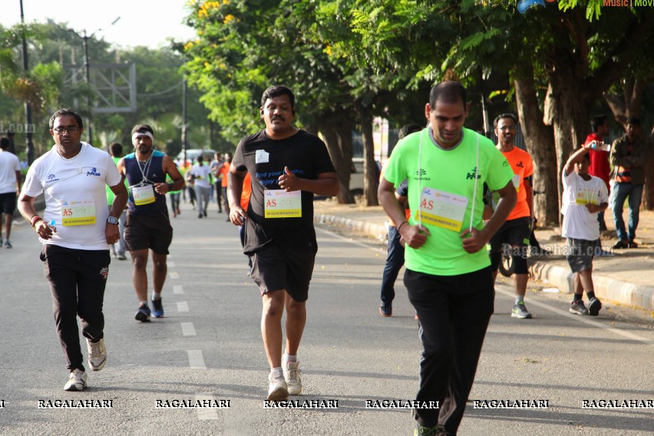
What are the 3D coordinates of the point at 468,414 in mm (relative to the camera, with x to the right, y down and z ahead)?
(870, 1210, 5731)

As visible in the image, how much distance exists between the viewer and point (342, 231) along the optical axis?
22777mm

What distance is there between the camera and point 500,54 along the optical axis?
1300 cm

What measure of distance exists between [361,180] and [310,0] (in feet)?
59.4

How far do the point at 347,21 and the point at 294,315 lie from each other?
11998 millimetres

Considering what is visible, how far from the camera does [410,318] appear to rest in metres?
9.35

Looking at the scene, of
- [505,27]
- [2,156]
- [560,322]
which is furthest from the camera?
[2,156]

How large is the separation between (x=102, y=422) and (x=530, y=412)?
103 inches

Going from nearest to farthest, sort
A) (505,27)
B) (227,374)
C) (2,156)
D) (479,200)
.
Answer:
(479,200) < (227,374) < (505,27) < (2,156)

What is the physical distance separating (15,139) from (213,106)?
14.7 metres

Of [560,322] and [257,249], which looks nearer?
[257,249]

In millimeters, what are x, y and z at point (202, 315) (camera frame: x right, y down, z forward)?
(-1278, 1003, 9505)

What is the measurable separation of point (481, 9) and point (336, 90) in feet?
43.7

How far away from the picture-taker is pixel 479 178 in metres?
4.66

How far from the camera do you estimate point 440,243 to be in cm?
465

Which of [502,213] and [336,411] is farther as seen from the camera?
[336,411]

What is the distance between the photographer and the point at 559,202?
17820mm

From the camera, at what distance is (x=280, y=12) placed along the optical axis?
2561 centimetres

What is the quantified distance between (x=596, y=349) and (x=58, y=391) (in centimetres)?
436

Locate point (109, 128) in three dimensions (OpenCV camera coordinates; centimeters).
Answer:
(-1786, -734, 7615)

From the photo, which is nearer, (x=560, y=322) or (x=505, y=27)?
(x=560, y=322)

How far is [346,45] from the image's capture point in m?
17.9

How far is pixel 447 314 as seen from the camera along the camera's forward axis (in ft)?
15.4
